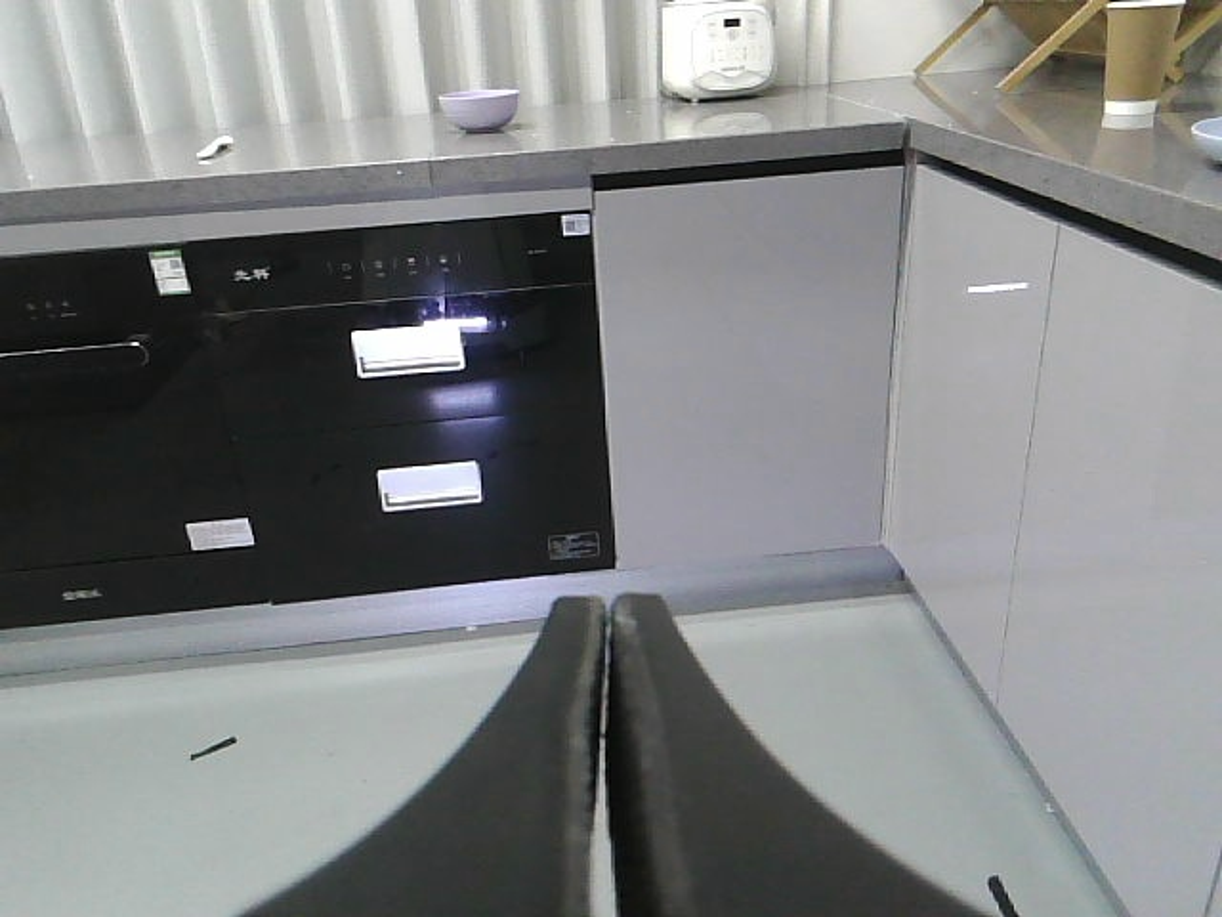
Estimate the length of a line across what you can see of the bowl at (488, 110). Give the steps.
Actual size ≈ 11.2 cm
Endpoints: (444, 112), (514, 109)
Size in the image = √((514 − 444)² + (112 − 109)²) = 70 px
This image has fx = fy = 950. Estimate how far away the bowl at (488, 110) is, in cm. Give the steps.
Distance from the camera = focal length × actual size / size in the image = 950 × 11.2 / 70 = 152.0 cm
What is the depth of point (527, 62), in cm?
187.8
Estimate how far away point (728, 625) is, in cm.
163.7
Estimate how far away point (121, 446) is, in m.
1.465
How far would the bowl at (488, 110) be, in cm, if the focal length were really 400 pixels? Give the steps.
Distance from the camera = focal length × actual size / size in the image = 400 × 11.2 / 70 = 64.0 cm
